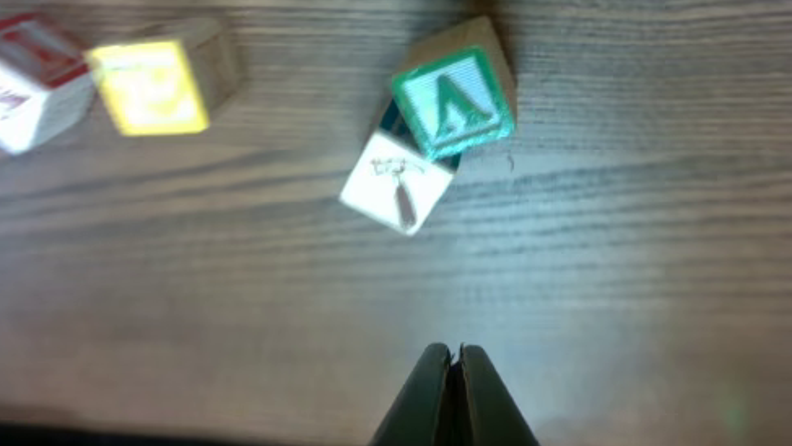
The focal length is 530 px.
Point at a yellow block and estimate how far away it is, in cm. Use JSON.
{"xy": [148, 83], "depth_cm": 16.2}
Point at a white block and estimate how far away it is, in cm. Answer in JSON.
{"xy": [2, 82], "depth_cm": 16.8}
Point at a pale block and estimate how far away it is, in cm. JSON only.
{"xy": [397, 186], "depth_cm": 17.3}
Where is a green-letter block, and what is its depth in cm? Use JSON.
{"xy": [456, 96], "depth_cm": 14.6}
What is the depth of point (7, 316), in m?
0.28
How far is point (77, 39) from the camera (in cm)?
19.1
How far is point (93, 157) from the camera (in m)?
0.22
